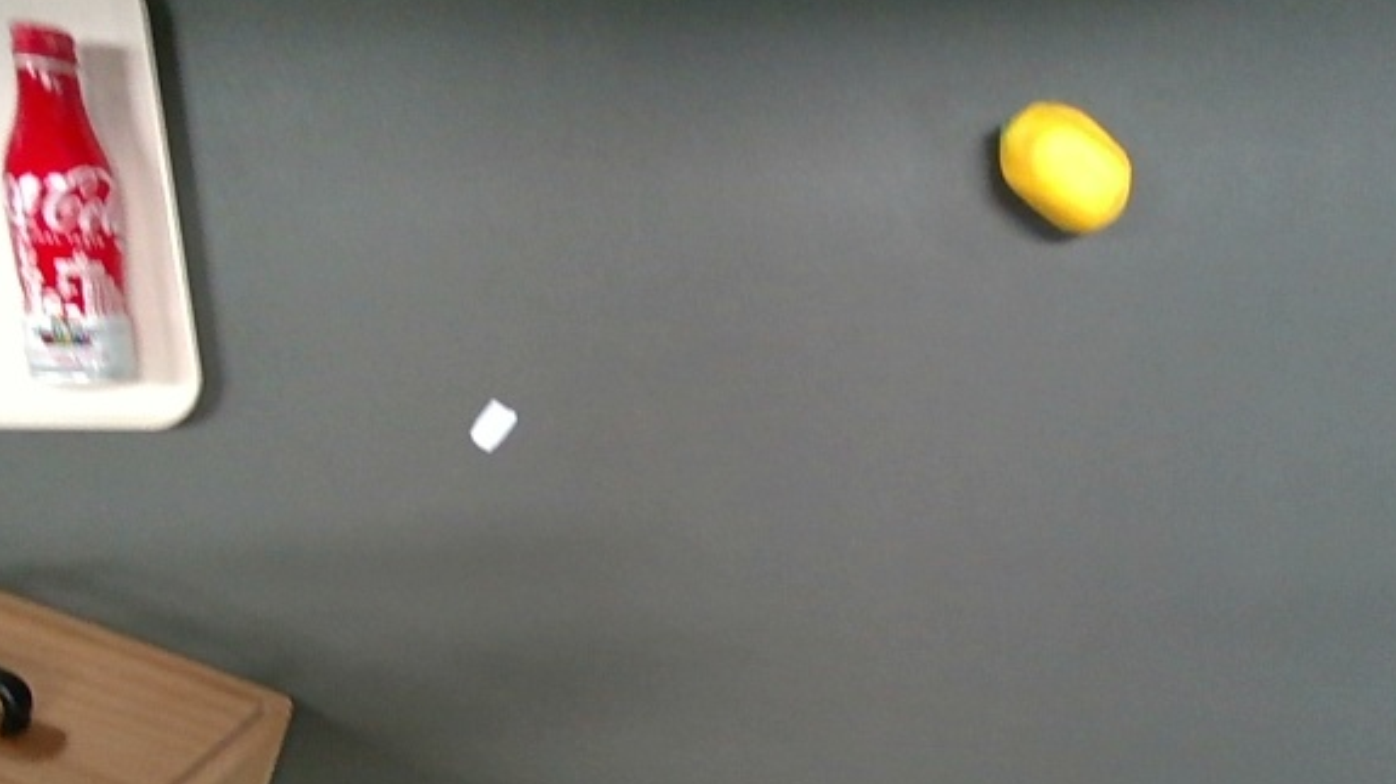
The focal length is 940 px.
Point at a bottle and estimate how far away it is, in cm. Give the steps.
Pixel: (64, 205)
Opposite edges: (46, 24), (81, 382)
Apparent size = sqrt((81 - 46)^2 + (382 - 24)^2) = 360 px
Actual size: about 18.9 cm
Distance from the camera = focal length * actual size / apparent size = 940 * 18.9 / 360 = 49.4 cm
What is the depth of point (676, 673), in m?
0.635
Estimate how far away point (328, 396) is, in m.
0.579
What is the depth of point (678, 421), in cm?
58.9
